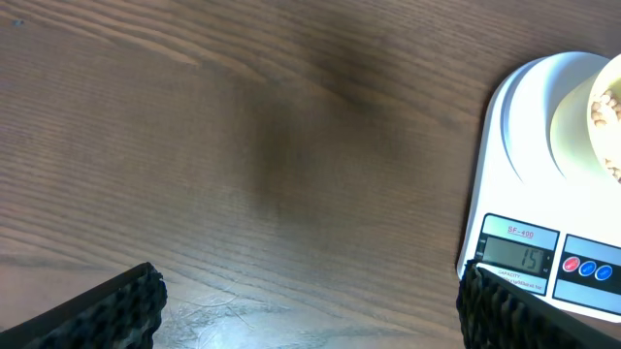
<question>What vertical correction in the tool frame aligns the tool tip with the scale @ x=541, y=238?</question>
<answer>down: 8.9 cm</answer>
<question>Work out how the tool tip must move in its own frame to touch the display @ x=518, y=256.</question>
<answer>right: 16.9 cm, down: 10.0 cm, forward: 13.0 cm</answer>
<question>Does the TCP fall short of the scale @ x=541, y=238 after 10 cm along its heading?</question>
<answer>yes</answer>
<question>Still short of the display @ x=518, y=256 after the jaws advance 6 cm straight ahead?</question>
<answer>yes</answer>
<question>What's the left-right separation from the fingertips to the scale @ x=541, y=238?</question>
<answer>right: 19.0 cm</answer>
